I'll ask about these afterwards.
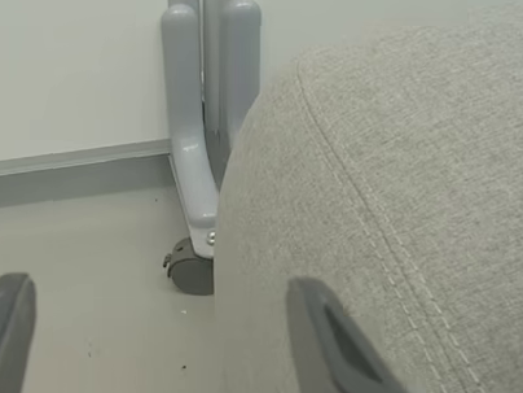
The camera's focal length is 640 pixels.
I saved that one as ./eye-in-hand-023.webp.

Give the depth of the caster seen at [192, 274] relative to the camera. 644mm
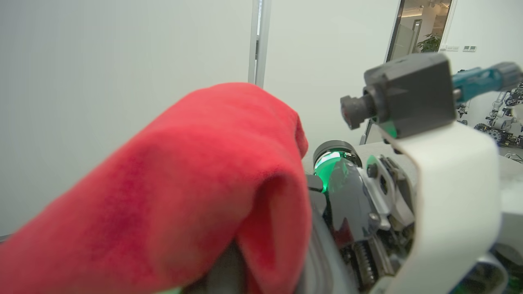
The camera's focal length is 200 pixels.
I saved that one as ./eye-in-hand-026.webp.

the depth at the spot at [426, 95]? 78mm
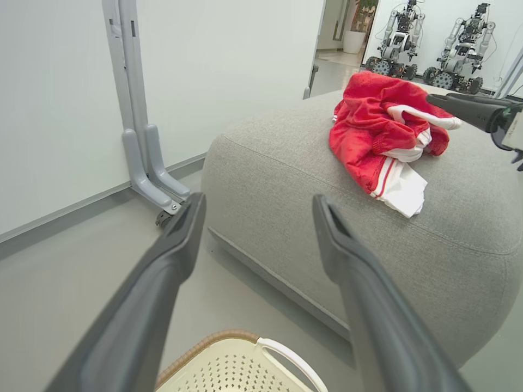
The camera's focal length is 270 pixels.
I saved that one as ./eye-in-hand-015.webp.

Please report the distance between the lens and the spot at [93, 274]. 594mm
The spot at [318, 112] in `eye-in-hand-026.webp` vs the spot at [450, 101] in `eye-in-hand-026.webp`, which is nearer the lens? The spot at [450, 101] in `eye-in-hand-026.webp`
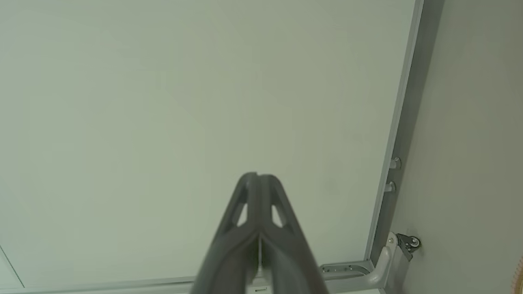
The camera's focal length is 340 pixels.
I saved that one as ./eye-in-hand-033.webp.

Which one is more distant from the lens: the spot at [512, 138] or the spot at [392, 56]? The spot at [392, 56]
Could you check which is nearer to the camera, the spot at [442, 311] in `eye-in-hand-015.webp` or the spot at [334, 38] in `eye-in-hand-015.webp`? The spot at [442, 311] in `eye-in-hand-015.webp`
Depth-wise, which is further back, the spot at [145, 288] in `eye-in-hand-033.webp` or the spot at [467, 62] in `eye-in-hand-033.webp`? The spot at [145, 288] in `eye-in-hand-033.webp`
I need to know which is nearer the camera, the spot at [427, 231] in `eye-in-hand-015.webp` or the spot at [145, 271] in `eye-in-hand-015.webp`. The spot at [145, 271] in `eye-in-hand-015.webp`
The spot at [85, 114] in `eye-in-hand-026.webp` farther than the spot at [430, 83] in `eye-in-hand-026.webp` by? 509mm
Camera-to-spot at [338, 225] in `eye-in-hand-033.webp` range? 1052mm
